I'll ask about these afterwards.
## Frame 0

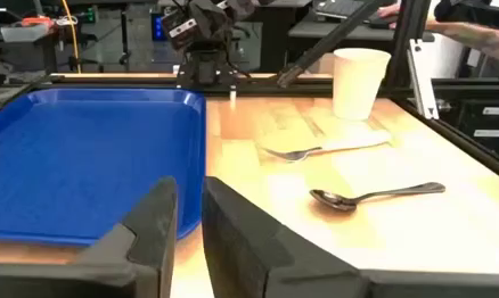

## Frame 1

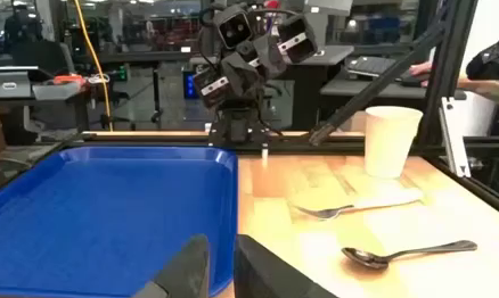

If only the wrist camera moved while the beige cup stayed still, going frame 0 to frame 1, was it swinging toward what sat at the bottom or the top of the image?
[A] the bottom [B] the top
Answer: [B] the top
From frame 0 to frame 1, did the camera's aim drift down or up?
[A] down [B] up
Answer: [B] up
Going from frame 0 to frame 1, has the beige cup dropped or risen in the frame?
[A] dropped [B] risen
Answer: [A] dropped
